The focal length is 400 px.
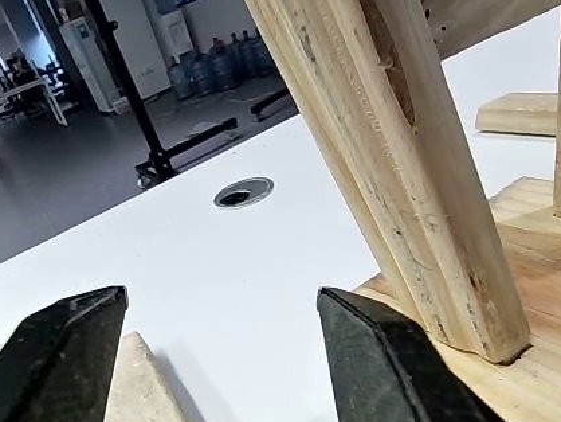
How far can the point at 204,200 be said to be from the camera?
0.400 metres

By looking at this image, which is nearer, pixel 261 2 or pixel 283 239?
pixel 261 2

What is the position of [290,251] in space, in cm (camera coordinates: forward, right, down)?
(28.8, 0.7, 2.9)

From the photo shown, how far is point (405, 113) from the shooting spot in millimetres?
110

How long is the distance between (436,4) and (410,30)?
26 mm

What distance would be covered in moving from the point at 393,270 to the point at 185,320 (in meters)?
0.146

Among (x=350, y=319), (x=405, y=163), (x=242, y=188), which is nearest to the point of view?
(x=350, y=319)

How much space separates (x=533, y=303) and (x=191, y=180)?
0.354m

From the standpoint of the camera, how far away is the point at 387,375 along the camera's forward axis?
6.4cm

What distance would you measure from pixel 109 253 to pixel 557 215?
32.5 centimetres

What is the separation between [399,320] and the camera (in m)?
0.077

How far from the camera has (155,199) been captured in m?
0.438

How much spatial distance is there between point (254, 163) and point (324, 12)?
34.5 centimetres

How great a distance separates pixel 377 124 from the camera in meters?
0.114

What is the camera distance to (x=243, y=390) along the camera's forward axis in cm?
19.1

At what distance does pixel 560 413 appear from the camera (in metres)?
0.132

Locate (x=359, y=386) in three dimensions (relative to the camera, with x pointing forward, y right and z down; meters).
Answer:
(0.074, 0.015, 0.032)

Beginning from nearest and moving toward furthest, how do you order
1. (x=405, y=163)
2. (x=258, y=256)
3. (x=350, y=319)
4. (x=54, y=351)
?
(x=54, y=351) → (x=350, y=319) → (x=405, y=163) → (x=258, y=256)

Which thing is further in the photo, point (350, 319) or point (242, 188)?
point (242, 188)

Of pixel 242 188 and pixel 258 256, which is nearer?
pixel 258 256

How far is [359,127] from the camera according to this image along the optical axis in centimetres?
11.9

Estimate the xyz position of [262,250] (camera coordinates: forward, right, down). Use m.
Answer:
(0.299, -0.013, 0.029)

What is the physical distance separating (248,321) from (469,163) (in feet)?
0.503
